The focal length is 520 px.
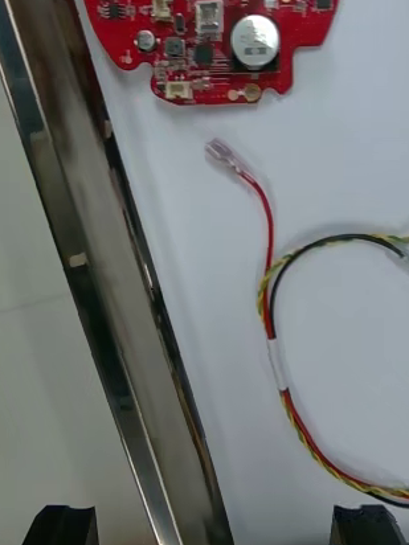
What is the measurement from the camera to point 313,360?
214 millimetres

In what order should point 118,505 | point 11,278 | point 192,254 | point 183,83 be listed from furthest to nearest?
point 118,505
point 11,278
point 192,254
point 183,83

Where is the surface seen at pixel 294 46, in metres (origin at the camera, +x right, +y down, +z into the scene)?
(0.032, -0.079, 0.182)

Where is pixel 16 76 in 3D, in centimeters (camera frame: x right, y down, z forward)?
(-6.4, -6.7, 17.7)

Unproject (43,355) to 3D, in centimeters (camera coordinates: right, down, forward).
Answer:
(-7.4, 3.8, 24.1)

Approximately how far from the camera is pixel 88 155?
0.196 metres

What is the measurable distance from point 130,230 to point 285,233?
0.062m

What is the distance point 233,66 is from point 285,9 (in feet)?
0.084

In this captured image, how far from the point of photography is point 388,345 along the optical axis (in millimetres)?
206

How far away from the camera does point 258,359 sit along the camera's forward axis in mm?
218

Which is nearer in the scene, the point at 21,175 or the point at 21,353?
the point at 21,175

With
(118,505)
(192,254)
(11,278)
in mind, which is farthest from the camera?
(118,505)

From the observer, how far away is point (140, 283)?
21.2 centimetres

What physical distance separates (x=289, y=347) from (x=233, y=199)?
0.065m

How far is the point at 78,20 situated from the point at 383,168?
12.6 cm

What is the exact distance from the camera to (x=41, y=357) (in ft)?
0.793

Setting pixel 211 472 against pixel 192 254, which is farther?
pixel 211 472

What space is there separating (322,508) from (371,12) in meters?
0.201

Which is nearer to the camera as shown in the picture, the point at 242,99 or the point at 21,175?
the point at 242,99

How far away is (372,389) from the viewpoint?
0.212 metres

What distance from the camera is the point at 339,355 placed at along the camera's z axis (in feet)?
0.691

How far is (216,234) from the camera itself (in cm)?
20.8

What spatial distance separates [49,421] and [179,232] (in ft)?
0.379
